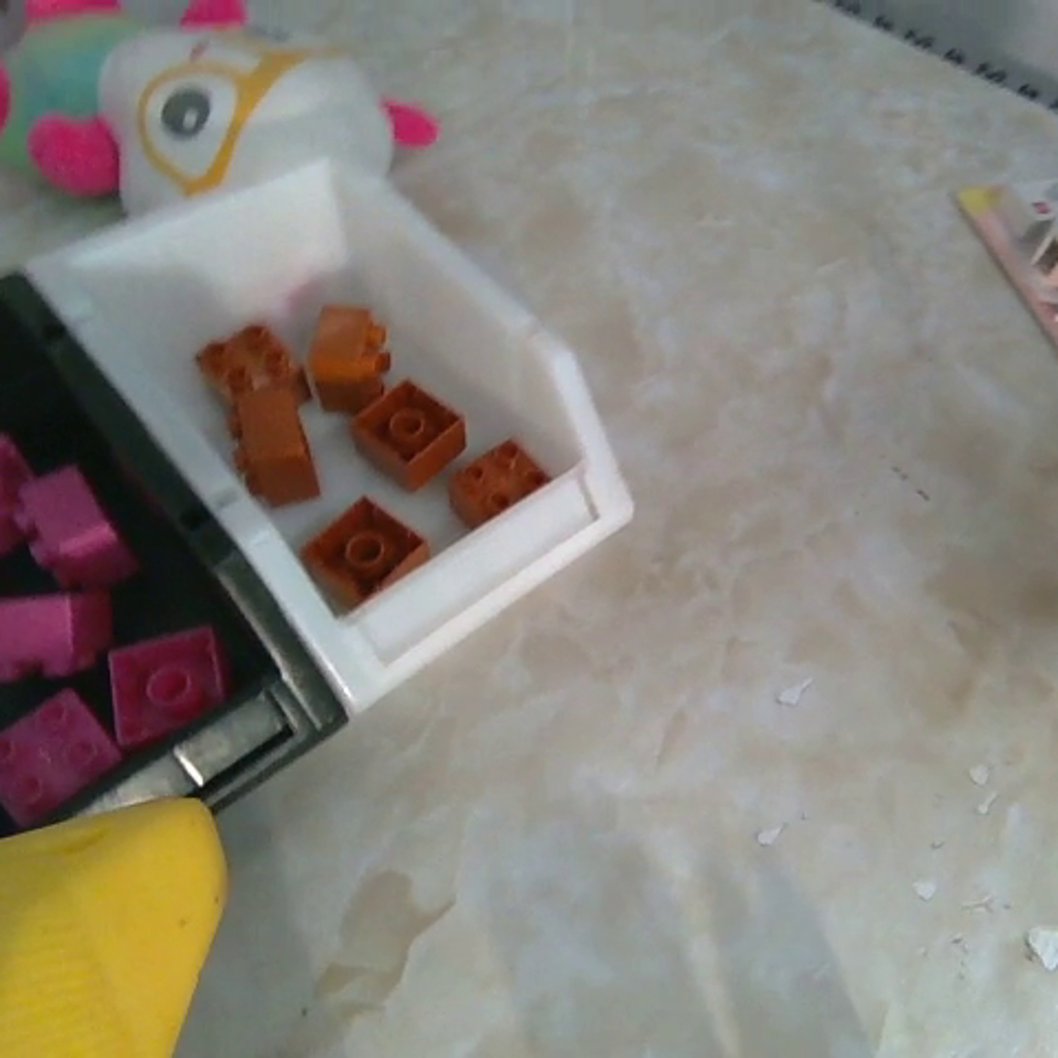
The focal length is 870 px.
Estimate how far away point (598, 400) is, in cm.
38.3
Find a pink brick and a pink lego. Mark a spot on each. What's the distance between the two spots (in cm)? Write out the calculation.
Pink brick: at (78, 545), depth ≈ 28.6 cm
Pink lego: at (38, 761), depth ≈ 25.8 cm
Difference in the image plane ≈ 6.5 cm
Depth difference = 28.6 - 25.8 = 2.8 cm
Straight-line distance = √(difference in the image plane² + depth difference²) = √(6.5² + 2.8²) = 7.1 cm
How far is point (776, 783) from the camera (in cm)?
30.2
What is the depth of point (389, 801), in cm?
28.6
